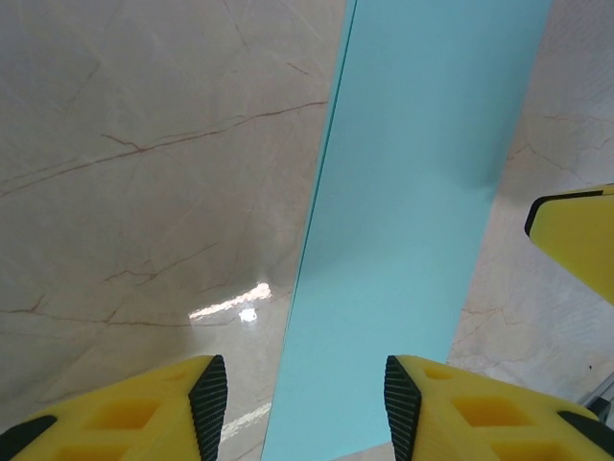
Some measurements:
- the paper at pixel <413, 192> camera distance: 13.4cm.
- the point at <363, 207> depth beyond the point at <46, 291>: 4.5cm.
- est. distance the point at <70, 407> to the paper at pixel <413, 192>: 11.5cm.
